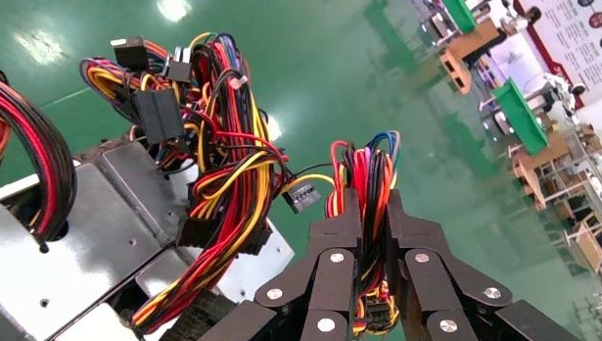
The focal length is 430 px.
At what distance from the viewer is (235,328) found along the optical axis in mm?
88

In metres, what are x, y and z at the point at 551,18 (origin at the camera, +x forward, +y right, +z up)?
(5.024, 3.060, 1.868)

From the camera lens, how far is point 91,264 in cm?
21.3

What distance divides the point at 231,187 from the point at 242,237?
0.028m

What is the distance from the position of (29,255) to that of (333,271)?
15.7 cm

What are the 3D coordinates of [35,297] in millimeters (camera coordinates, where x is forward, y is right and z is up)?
(189, -112, -54)

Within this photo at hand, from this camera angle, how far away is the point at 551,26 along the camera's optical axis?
5066mm

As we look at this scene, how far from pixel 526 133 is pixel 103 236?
5.045m

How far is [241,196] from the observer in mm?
236

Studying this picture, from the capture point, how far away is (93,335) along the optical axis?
0.208 metres

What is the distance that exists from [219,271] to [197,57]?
0.116 m

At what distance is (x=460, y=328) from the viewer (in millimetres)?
82

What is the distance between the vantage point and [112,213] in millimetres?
236

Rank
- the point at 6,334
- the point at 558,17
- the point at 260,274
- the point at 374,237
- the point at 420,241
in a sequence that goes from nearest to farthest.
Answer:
the point at 420,241, the point at 374,237, the point at 6,334, the point at 260,274, the point at 558,17

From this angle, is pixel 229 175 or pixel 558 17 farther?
pixel 558 17

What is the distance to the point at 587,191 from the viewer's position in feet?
15.958

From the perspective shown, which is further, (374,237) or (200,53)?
(200,53)

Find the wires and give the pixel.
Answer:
(370,168)
